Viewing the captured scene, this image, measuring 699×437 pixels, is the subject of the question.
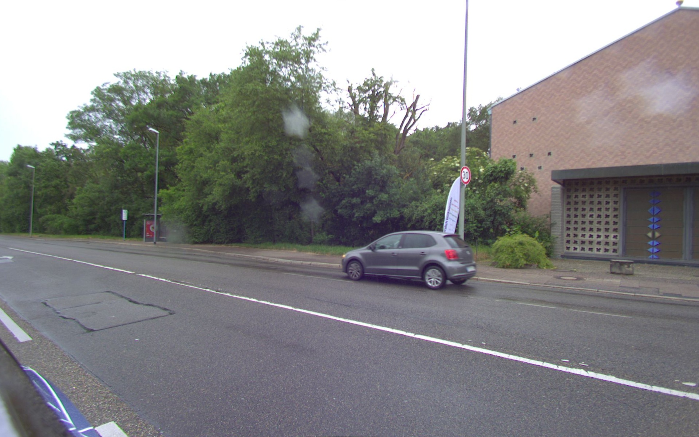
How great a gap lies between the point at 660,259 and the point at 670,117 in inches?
296

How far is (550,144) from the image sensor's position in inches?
832

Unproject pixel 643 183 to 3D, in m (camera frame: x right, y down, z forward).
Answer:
(12.89, -1.41, 15.63)

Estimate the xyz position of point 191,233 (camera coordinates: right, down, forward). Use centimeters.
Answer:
(-1381, 143, 3280)

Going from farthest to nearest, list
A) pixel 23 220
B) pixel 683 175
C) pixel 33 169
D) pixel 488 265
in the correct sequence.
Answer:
pixel 23 220, pixel 33 169, pixel 683 175, pixel 488 265

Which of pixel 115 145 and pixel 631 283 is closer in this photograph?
pixel 631 283

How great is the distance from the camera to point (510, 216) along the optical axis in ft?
55.9

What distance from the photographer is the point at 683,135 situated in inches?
691

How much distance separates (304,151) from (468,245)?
16159 mm

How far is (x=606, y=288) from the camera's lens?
30.1ft

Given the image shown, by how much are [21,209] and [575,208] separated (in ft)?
261

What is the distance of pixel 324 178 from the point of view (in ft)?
71.1

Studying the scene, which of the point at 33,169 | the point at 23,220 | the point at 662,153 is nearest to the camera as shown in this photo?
the point at 662,153

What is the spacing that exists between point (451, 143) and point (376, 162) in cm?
3574

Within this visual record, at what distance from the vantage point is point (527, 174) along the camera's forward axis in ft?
71.7

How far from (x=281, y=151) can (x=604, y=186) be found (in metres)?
16.6

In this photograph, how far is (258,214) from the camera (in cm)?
2872

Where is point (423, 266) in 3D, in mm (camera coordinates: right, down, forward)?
(1992, 1200, 9044)

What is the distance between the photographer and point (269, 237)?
27.5 m

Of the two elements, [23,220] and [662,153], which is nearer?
[662,153]

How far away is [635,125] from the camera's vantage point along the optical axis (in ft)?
61.4

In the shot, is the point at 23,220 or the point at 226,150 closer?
the point at 226,150

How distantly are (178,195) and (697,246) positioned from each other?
37.2m
